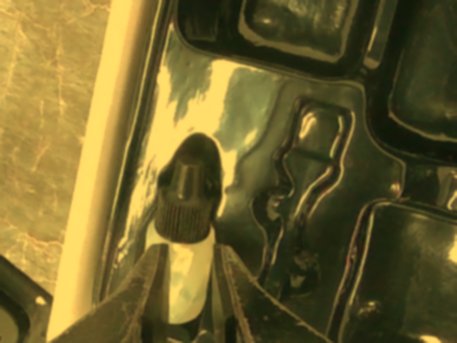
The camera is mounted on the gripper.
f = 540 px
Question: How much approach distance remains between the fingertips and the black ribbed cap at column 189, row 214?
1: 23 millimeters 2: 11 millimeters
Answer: 2

